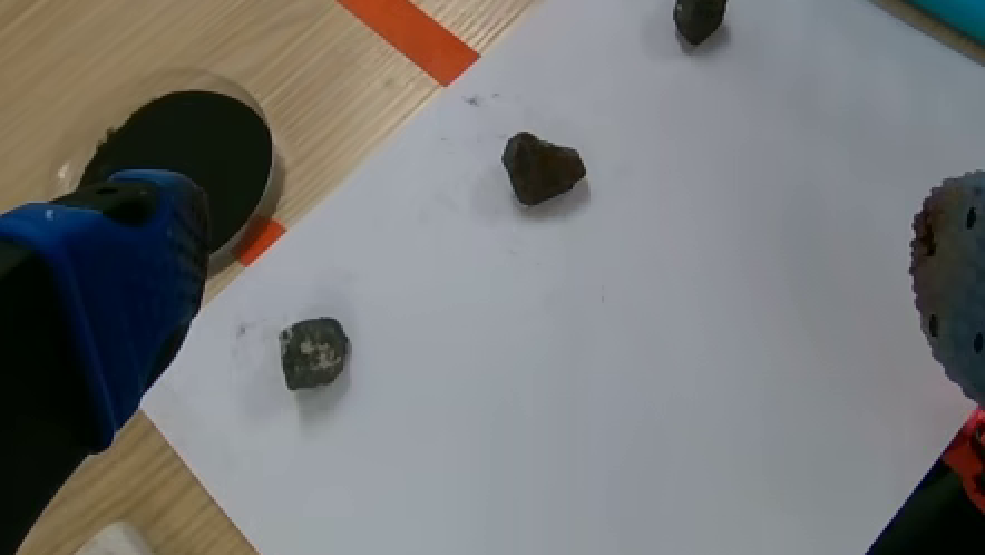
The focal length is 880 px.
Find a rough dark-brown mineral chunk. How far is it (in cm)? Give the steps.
Location: (544, 172)
Edge pixels: (508, 176), (574, 150)
Size in pixels = sqrt((574 - 508)^2 + (176 - 150)^2) = 71 px
Actual size ≈ 2.5 cm
Depth = focal length * actual size / size in pixels = 880 * 2.5 / 71 = 31.0 cm
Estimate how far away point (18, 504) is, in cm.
8.1
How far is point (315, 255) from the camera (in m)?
0.312
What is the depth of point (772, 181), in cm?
30.8
